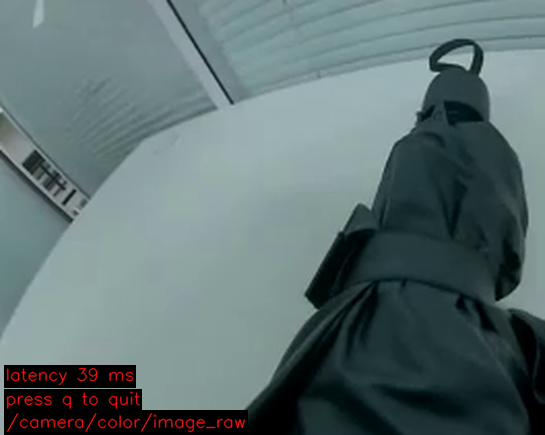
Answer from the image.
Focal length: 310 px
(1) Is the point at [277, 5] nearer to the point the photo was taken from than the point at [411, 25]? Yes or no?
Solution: no
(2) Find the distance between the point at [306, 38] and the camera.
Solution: 60.3 centimeters
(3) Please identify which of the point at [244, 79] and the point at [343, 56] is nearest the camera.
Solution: the point at [343, 56]
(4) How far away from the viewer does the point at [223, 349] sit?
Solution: 24.2 centimeters
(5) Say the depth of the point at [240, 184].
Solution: 41.1 centimeters
